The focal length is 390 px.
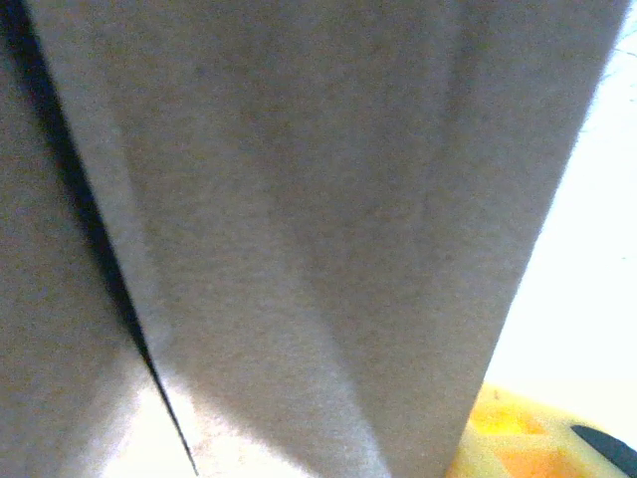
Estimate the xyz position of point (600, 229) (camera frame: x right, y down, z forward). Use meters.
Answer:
(0.118, -0.004, 0.162)

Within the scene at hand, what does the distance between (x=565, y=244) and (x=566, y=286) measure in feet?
0.08

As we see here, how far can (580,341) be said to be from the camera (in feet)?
0.64

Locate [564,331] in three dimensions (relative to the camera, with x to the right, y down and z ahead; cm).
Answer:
(12.3, 4.6, 19.3)

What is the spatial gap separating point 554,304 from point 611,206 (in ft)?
0.18

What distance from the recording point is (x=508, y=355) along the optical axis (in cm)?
21.3

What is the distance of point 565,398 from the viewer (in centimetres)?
21.6

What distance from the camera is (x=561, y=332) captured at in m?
0.19

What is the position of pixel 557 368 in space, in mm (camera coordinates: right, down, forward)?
(128, 70, 207)

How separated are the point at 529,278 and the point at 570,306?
0.081 feet

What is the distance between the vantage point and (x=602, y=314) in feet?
0.60

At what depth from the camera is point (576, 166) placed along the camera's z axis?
0.15 meters

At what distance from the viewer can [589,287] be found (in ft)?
0.58

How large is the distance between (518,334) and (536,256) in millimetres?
50

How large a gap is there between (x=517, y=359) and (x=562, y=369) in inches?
0.89

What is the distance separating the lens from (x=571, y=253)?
17.1 cm

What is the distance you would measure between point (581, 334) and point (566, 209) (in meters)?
0.07

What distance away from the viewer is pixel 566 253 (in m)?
0.17
